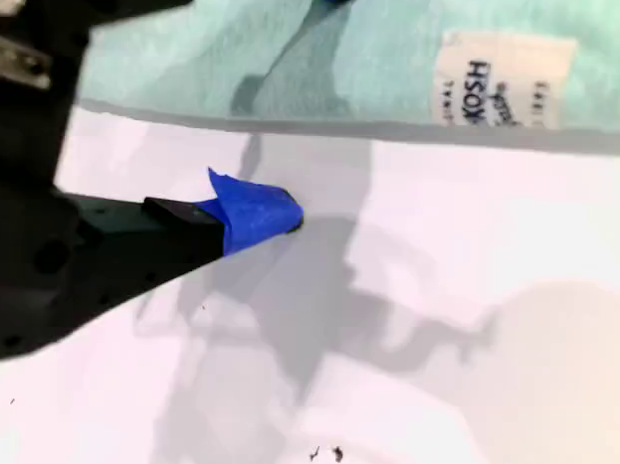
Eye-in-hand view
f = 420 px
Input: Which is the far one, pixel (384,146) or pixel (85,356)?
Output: Pixel (85,356).
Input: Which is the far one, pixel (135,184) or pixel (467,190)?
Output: Pixel (135,184).
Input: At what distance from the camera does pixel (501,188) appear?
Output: 10.9 cm.
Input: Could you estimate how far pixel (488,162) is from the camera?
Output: 11.1 cm.
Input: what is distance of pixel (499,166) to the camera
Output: 11.0 cm.
